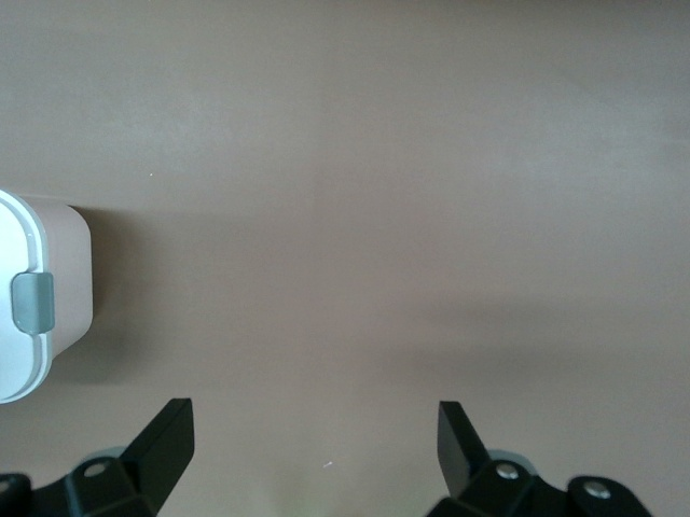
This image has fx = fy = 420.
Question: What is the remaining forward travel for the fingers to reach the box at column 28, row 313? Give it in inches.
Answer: 10.6

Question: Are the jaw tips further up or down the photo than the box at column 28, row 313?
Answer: down

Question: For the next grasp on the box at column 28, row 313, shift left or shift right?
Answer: left

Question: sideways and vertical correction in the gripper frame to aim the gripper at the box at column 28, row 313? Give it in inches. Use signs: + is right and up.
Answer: (-12.6, -1.1)

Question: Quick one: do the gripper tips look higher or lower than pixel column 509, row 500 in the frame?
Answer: higher

